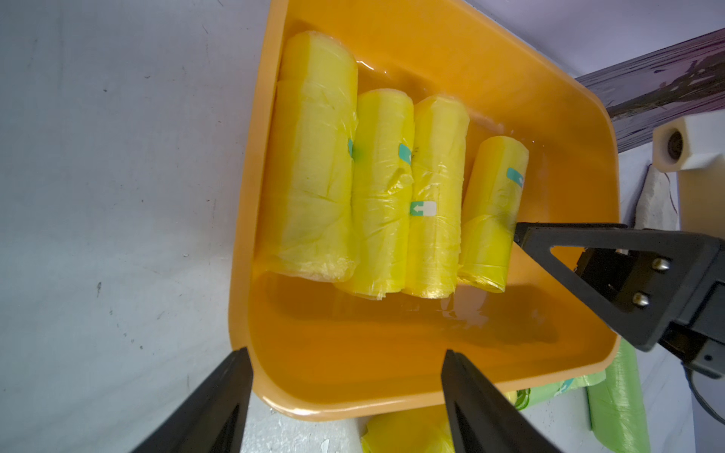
The yellow roll at <494, 191> is positioned to the gripper's right.
Getting the TCP in line with the green roll at <617, 414> takes 316 millimeters to the right and 244 millimeters down.
To be aimed dead at the yellow roll at <494, 191>, I should move in my camera view up.
The remaining forward travel before the fingers are even with the yellow roll at <494, 191> is 137 millimeters.
In camera coordinates, the green roll at <617, 414> has a depth of 307 millimeters.
